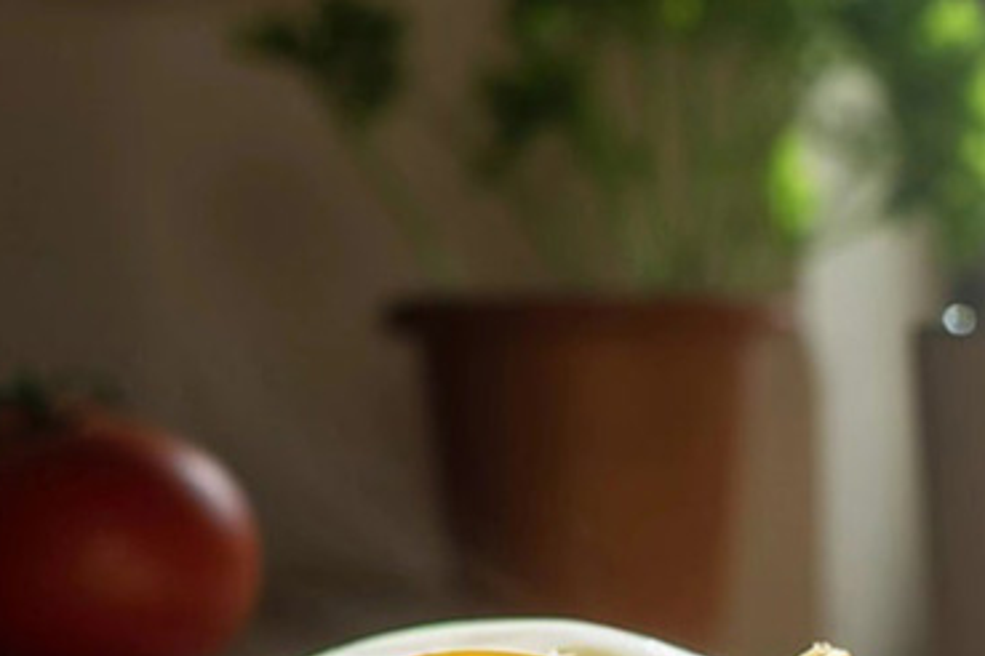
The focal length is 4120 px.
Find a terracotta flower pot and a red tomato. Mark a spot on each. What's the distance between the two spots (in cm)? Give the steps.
Terracotta flower pot: pixel (601, 449), depth ~ 88.0 cm
Red tomato: pixel (102, 556), depth ~ 81.7 cm
Offset across the image ~ 10.5 cm
Depth offset = 88.0 - 81.7 = 6.3 cm
Total distance = sqrt(offset across the image**2 + depth offset**2) = sqrt(10.5**2 + 6.3**2) = 12.2 cm
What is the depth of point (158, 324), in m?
0.996
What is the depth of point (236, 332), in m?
1.001
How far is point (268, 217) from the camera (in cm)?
99.4
